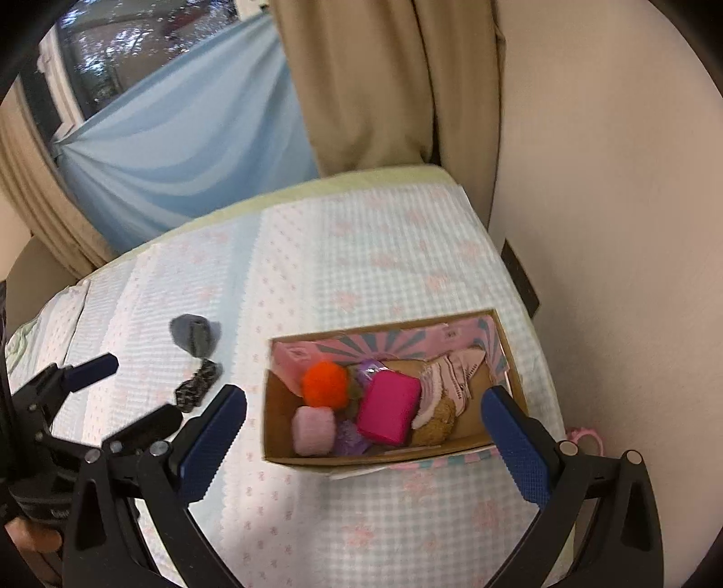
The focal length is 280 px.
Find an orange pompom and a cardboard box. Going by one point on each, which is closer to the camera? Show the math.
Orange pompom: pixel (323, 383), depth ≈ 36.4 cm
Cardboard box: pixel (384, 459), depth ≈ 26.5 cm
Compare the depths: 26.5 < 36.4
Answer: cardboard box
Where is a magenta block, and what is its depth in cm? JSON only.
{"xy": [389, 413], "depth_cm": 34.5}
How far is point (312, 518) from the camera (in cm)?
31.0
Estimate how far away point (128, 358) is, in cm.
53.5
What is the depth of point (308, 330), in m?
0.495
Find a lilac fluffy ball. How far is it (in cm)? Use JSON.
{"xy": [313, 430], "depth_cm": 33.6}
